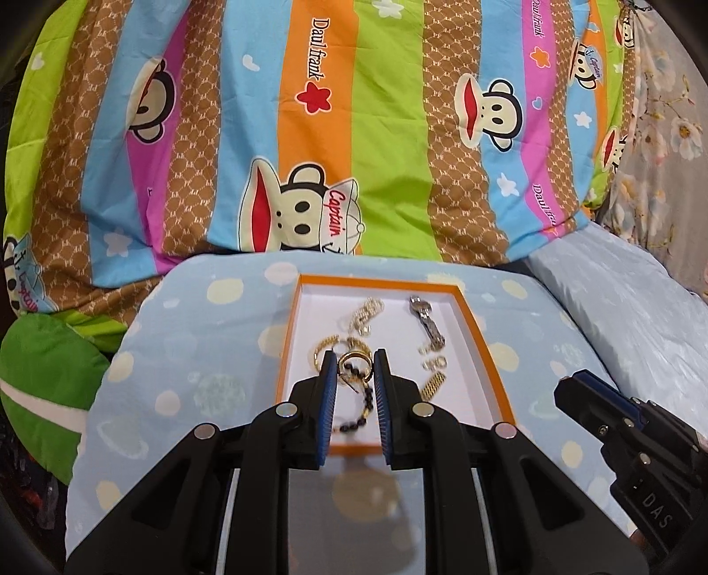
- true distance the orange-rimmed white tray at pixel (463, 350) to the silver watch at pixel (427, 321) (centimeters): 6
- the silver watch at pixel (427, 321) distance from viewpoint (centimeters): 32
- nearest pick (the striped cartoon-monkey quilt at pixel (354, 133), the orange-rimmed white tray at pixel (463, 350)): orange-rimmed white tray
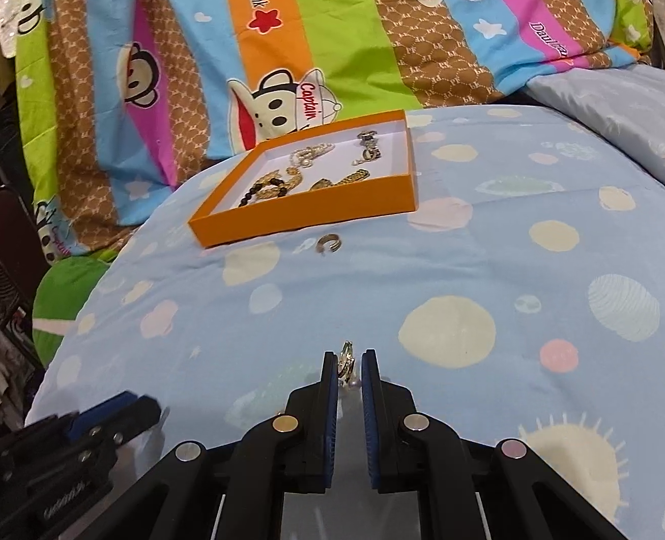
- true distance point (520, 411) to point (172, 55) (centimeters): 84
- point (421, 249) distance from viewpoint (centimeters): 20
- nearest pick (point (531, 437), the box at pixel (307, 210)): point (531, 437)
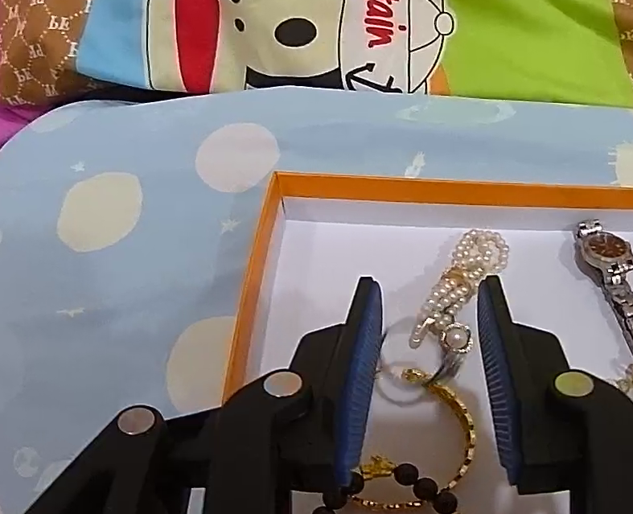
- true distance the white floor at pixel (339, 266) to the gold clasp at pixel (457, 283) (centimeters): 5
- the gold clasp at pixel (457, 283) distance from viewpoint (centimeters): 20
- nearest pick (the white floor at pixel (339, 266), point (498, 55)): white floor at pixel (339, 266)
